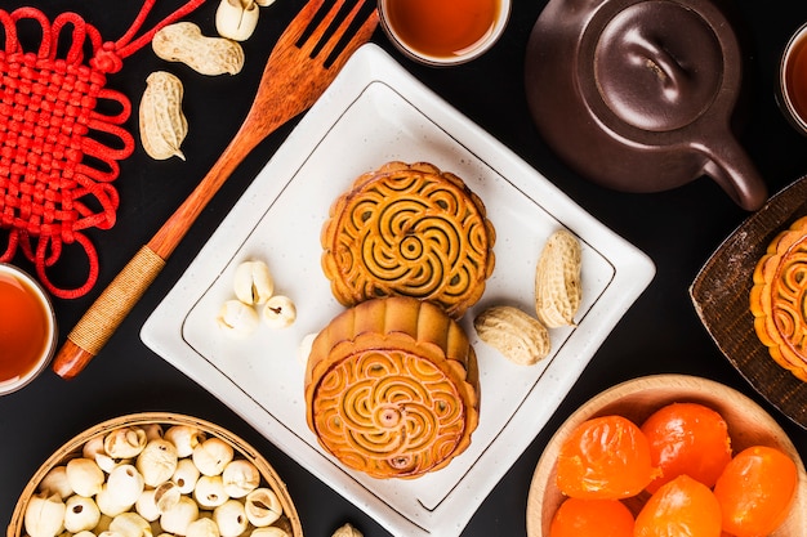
Point column 521, row 157 or point column 752, row 187, farther from camera?
=> point column 521, row 157
how far away is the peeled lotus seed at pixel column 157, row 461 from the golden mooncake at pixel column 392, row 388
Answer in mm. A rough figure will do.
=> about 102 millimetres
Estimate the camera's range to point column 539, row 94. Answer in mm. A rough figure will do.
=> about 529 millimetres
How far does the peeled lotus seed at pixel column 157, row 461 lie from the point of view of this shot, in mm? A rough figure will do.
=> about 560 millimetres
I want to know how far the golden mooncake at pixel column 392, row 388 is from the camera. Answer in mm. A rough figure will do.
=> about 526 millimetres
